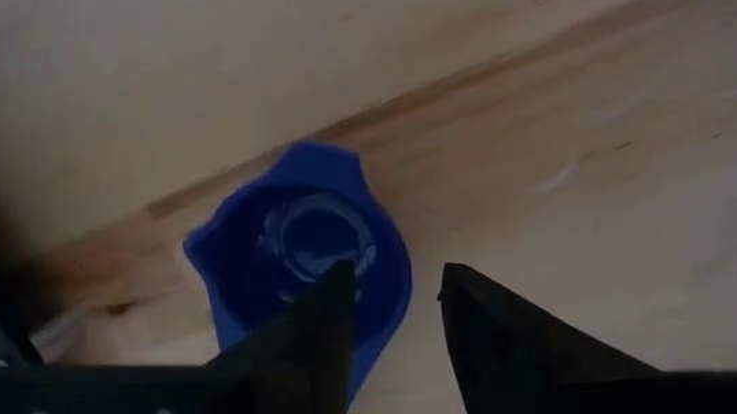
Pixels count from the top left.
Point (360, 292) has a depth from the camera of thirteen centimetres.
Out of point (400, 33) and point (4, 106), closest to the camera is point (400, 33).
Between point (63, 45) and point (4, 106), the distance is three centimetres.
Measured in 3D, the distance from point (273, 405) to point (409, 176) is nine centimetres.
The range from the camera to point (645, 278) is twelve centimetres.
